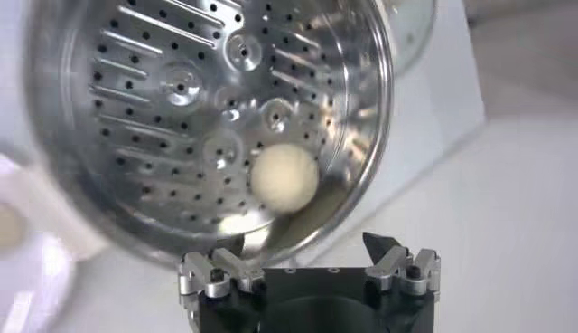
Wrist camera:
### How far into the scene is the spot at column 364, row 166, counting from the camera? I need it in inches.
roughly 12.6 in

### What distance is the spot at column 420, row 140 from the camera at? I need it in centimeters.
roughly 62.9 cm

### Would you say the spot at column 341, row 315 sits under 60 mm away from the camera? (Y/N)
N

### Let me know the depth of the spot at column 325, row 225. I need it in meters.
roughly 0.300 m

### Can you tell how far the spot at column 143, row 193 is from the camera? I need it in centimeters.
roughly 29.0 cm

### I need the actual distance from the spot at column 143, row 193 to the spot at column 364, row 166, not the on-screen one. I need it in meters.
roughly 0.227 m

